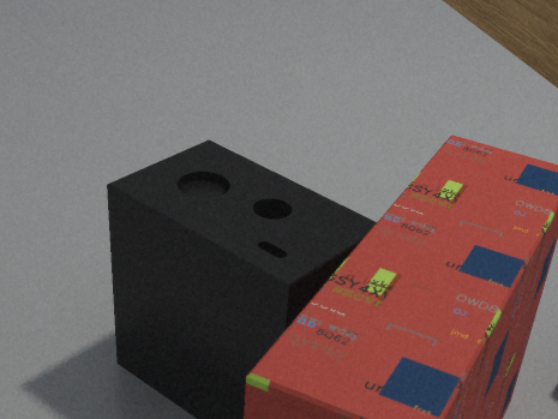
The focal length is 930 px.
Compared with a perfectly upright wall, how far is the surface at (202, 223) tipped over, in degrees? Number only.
90
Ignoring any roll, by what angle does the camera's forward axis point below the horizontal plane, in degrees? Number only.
31
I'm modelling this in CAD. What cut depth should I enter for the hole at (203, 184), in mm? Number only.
3
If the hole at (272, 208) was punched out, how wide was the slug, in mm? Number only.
12
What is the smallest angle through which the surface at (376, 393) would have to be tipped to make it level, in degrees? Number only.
0
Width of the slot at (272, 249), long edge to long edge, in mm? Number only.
4
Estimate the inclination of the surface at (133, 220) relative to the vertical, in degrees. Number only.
0
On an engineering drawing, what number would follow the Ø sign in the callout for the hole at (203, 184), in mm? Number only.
17
